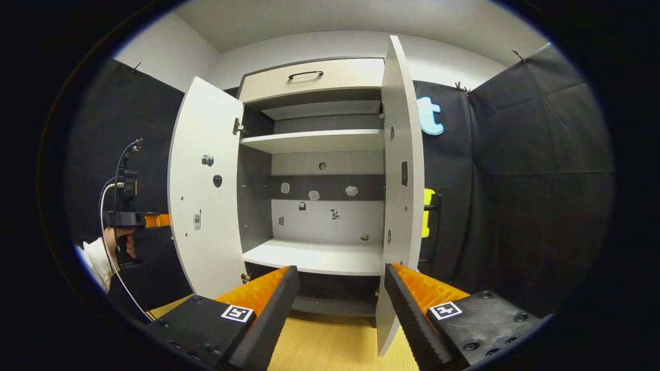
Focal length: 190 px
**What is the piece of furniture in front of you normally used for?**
Storing things

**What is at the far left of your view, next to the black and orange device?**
It is a person's hand and part of their arm in a white sleeve.

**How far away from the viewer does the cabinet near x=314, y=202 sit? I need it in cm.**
The estimated depth of the cabinet near x=314, y=202 from the camera is 37.5 centimeters.

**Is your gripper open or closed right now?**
Open

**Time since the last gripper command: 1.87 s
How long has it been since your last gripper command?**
It has been 1.87 s since my last gripper command.

